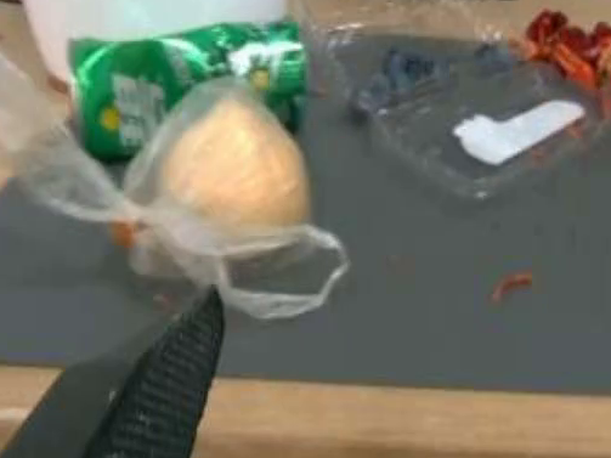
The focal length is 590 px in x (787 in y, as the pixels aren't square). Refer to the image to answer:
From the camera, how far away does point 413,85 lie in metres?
0.450

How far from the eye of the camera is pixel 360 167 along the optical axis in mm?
393

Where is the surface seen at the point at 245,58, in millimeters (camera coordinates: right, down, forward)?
(-36, -83, 398)

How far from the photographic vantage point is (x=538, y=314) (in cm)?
28.0

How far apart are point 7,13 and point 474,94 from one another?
0.456 meters

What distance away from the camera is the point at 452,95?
0.459 m

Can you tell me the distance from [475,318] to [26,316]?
0.211m

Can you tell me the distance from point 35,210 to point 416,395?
238 millimetres

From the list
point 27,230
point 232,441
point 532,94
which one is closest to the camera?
point 232,441

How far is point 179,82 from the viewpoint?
0.393 m

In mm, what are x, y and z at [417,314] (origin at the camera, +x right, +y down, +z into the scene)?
(55, 31, 285)

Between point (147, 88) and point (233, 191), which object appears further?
point (147, 88)

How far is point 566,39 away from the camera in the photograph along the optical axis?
0.500m

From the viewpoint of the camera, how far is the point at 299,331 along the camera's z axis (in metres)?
0.281

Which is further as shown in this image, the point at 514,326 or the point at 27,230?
the point at 27,230

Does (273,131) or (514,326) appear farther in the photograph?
(273,131)

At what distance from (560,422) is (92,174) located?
0.738 ft

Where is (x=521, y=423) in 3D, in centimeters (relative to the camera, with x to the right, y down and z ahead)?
(8.9, 6.1, 23.3)

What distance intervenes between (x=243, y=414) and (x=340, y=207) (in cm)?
13.6

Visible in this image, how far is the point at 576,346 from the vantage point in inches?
10.33

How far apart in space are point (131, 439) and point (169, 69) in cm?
32.0

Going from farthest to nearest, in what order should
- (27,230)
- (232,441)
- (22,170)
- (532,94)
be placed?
(532,94) > (27,230) > (22,170) > (232,441)

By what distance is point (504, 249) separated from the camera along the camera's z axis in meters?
0.320
